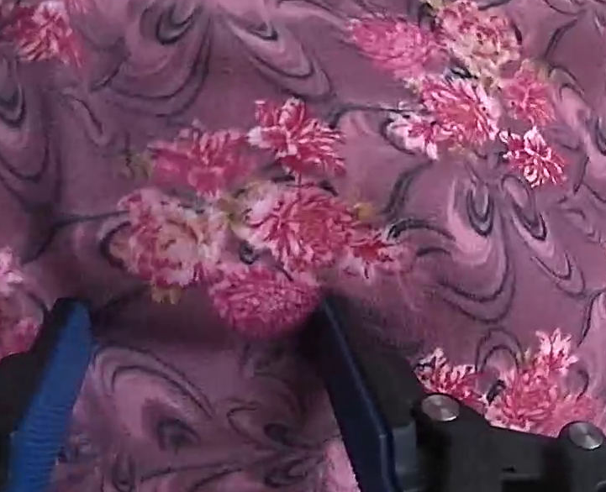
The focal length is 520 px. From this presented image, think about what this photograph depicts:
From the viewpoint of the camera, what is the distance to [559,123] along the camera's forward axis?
160 millimetres

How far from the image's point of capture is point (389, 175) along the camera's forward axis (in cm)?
13.1

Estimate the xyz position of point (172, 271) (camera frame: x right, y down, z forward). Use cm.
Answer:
(-2.9, 0.6, 11.3)

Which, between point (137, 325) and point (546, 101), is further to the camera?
point (546, 101)

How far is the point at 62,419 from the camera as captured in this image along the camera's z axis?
0.284ft

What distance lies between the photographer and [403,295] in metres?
0.12

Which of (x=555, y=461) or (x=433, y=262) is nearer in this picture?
(x=555, y=461)

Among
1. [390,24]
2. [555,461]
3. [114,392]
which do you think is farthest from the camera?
[390,24]

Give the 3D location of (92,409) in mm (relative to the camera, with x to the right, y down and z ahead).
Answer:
(-45, 38, 104)

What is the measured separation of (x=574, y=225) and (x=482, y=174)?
4.2cm

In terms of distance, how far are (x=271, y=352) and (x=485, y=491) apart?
63mm

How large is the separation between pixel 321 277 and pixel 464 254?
0.128ft

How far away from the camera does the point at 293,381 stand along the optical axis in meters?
0.12

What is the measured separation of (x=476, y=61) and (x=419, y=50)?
2.2 centimetres

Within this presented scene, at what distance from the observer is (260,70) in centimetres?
13.0

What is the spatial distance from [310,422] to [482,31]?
0.13m

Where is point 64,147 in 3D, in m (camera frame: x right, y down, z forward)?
(-0.056, -0.023, 0.111)

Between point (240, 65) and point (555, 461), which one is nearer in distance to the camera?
point (555, 461)

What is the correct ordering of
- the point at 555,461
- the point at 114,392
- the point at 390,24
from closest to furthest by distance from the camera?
1. the point at 555,461
2. the point at 114,392
3. the point at 390,24

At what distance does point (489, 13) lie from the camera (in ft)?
0.52

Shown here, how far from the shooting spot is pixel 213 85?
12.7 centimetres

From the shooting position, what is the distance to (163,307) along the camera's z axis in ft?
0.37

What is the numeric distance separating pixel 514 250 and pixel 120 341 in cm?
10.6
